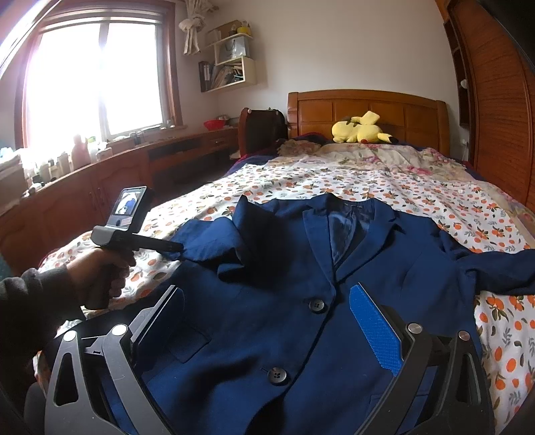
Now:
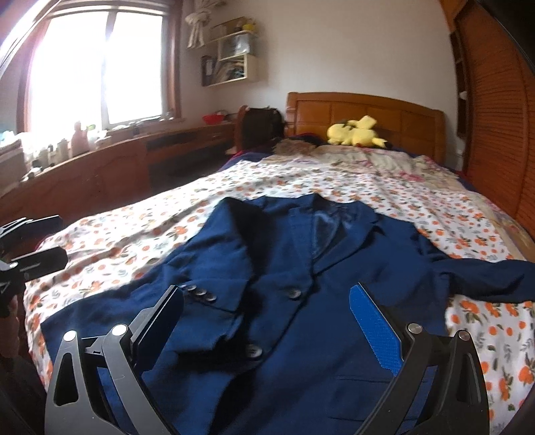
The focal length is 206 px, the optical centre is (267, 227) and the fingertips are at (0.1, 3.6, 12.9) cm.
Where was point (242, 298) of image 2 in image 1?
[260, 315]
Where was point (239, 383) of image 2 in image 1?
[267, 413]
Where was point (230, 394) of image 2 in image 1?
[257, 425]
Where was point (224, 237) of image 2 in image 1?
[235, 247]
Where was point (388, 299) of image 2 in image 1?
[417, 303]
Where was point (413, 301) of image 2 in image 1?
[443, 303]
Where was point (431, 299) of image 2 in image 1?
[458, 299]
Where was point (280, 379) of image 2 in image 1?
[311, 406]
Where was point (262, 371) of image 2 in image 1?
[290, 398]
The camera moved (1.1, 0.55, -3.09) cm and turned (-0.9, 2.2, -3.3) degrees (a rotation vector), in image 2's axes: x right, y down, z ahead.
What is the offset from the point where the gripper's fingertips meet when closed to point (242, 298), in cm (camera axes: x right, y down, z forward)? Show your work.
Match in image 1: (260, 315)
Lens distortion: too large to triangulate
Depth by eye ≈ 25.7 cm
Right of the camera ≈ -3.3 cm
Down from the camera ≈ 9.2 cm
From the fingertips = (right, down, depth) - fingertips = (-3.3, 9.2, 25.7) - (0.1, 3.6, 12.9) = (-3.4, 5.6, 12.8) cm
Is that point where the fingertips would close? no
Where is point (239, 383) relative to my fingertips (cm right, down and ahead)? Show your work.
Match in image 1: (267, 413)
Lens distortion: too large to triangulate
Depth by eye ≈ 15.1 cm
Right of the camera ≈ -2.6 cm
Down from the camera ≈ 14.6 cm
From the fingertips = (right, down, depth) - fingertips = (-2.6, 14.6, 15.1) - (0.1, 3.6, 12.9) = (-2.7, 11.0, 2.2) cm
Is that point where the fingertips would close? no
